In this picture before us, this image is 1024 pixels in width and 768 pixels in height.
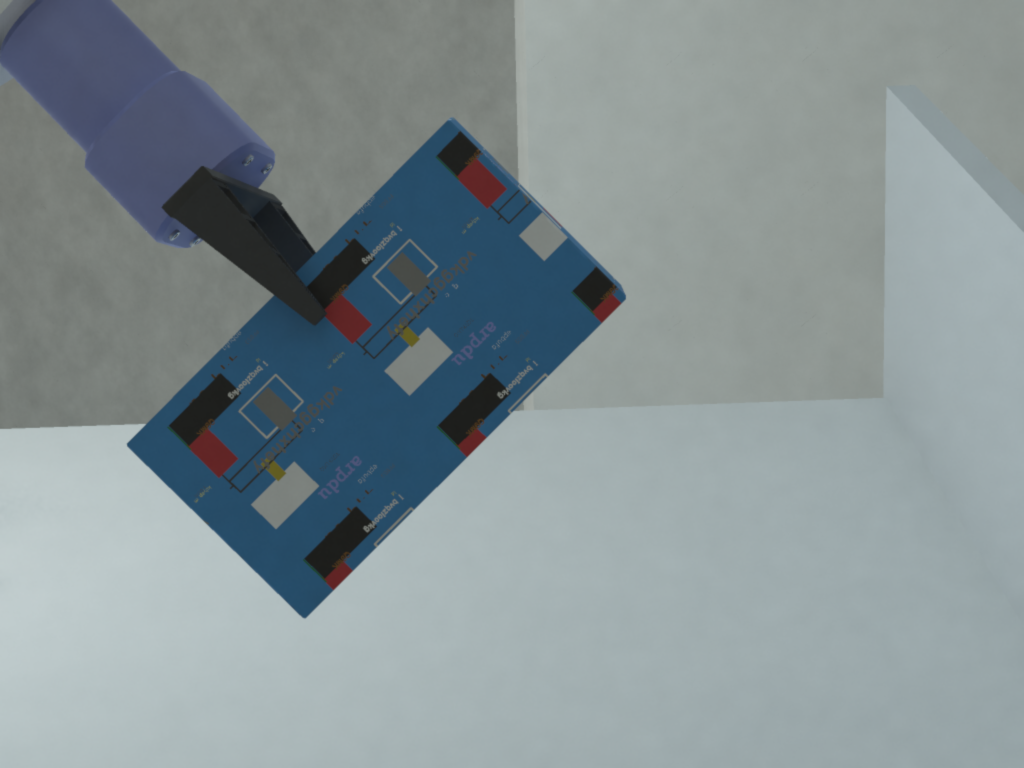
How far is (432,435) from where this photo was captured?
3.760ft

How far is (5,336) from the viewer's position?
4.634 meters

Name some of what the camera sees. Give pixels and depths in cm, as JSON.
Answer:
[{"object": "box", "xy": [379, 369], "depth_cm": 114.4}]

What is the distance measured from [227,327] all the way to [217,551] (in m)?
2.497

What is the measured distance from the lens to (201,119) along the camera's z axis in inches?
45.34

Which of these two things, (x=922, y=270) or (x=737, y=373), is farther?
(x=737, y=373)

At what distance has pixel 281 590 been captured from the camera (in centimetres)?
115.2

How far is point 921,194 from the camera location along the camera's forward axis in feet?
6.612

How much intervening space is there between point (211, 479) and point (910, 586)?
0.745 meters

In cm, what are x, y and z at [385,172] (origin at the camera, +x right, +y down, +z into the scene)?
(-17.1, -28.5, 414.5)

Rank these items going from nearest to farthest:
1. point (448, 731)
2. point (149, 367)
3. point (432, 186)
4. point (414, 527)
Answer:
point (432, 186) → point (448, 731) → point (414, 527) → point (149, 367)

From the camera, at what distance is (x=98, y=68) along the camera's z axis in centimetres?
116.6

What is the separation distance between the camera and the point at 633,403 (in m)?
2.618

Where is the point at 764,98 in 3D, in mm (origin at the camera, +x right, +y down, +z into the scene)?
(210, -237, 2553)

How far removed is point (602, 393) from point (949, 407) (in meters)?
0.703

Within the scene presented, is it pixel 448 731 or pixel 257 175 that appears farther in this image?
pixel 448 731

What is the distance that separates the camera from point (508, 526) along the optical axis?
6.326 ft

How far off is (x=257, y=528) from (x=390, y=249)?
116 millimetres
